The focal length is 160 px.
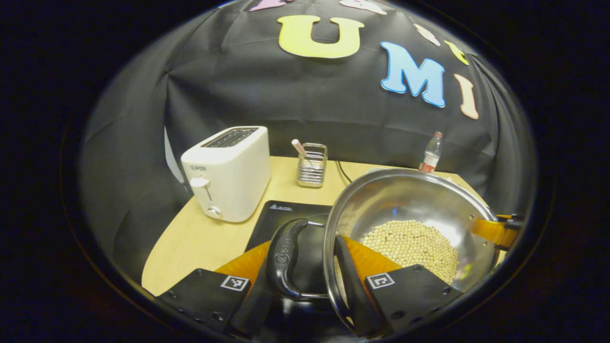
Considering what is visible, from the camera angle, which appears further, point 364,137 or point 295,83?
point 364,137

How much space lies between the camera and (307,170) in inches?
17.66

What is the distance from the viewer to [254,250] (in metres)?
0.11

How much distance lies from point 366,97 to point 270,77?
36.5 cm

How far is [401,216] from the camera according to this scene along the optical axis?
0.681 ft

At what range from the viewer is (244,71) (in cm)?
41.0

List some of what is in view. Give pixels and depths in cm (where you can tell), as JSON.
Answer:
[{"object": "white toaster", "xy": [228, 171], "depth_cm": 24.5}, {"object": "pot", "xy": [405, 200], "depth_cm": 21.1}, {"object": "wire holder", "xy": [312, 164]}, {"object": "black cooktop", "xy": [286, 214], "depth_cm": 27.3}]

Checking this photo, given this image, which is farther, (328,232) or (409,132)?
(409,132)

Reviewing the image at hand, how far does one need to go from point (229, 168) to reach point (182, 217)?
24.8 centimetres

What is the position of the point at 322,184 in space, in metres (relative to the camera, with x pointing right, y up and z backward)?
(0.053, -0.034, -0.456)

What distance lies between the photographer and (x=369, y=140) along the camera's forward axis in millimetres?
569

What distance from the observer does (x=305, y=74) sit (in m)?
0.43

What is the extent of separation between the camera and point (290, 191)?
42.3cm

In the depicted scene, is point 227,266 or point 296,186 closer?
point 227,266

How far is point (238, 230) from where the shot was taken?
298mm

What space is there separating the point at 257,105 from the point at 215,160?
0.38m

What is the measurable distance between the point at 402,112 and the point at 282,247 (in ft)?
2.22

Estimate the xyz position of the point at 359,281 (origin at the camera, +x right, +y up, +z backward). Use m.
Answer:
(0.032, -0.072, -0.064)
